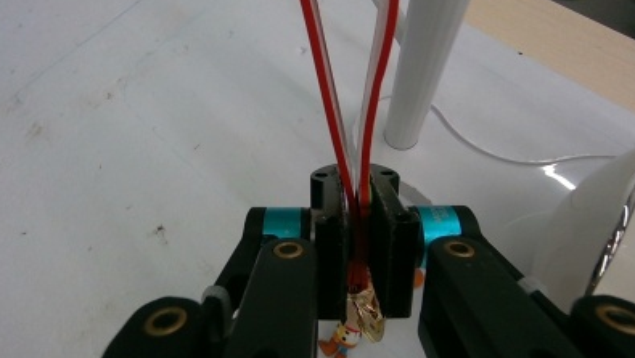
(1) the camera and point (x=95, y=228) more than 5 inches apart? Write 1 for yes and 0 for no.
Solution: 1
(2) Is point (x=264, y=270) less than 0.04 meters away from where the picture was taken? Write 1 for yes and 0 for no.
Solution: 0
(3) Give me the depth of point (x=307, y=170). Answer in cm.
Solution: roughly 21.4 centimeters
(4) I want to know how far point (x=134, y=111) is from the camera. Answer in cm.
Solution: roughly 24.3 centimeters
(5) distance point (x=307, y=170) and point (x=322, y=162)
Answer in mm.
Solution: roughly 10 millimeters
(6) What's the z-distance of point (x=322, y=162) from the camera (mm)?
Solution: roughly 215 millimeters
